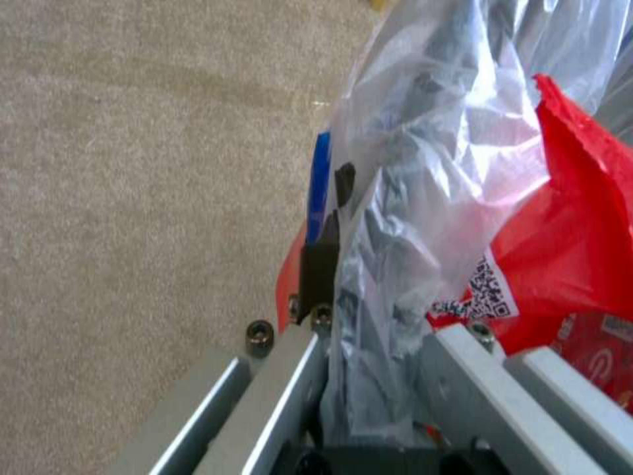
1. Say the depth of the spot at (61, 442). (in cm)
~30.0 cm
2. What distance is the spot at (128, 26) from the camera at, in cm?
~45.2 cm
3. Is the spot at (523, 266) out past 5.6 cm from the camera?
yes
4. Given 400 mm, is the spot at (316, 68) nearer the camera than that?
no
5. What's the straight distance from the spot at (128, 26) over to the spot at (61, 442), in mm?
~400 mm
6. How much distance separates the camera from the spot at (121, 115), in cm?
~41.7 cm
